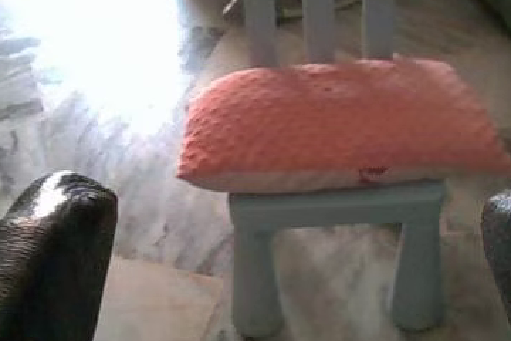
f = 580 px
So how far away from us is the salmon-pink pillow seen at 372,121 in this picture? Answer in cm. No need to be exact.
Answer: 76 centimetres
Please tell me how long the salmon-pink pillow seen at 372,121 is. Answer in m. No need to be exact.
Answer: 0.40 metres
